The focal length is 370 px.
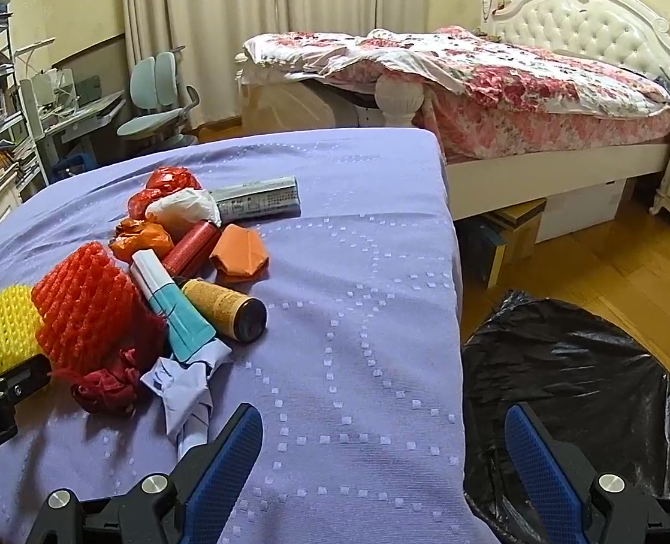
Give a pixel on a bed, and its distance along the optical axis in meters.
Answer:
(504, 82), 0.703 meters

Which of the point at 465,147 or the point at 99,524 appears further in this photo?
the point at 465,147

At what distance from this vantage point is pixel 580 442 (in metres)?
0.288

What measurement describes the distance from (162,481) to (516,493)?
353 mm

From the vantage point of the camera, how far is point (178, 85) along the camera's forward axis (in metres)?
2.130

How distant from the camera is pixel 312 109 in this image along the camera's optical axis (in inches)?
41.37

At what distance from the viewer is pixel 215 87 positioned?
2.521 meters

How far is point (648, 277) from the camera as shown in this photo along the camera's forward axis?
103.2 cm

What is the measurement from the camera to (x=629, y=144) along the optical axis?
3.369 feet

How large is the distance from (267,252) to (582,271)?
1234 mm

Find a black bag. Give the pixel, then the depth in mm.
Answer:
(576,394), 315 mm

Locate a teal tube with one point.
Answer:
(168,298)

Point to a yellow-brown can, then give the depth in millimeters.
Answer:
(225, 310), 179 millimeters

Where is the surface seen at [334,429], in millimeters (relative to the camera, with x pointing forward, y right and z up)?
(141, -1, -64)

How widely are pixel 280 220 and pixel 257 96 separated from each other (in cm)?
177.0

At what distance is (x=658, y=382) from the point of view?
0.852 feet

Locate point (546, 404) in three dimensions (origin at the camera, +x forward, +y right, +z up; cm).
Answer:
(32.4, 22.0, -13.7)

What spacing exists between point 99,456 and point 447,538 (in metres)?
0.164

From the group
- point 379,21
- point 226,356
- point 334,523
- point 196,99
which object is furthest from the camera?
point 379,21

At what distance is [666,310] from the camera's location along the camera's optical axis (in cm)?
89.4

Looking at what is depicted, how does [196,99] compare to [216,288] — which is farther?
[196,99]
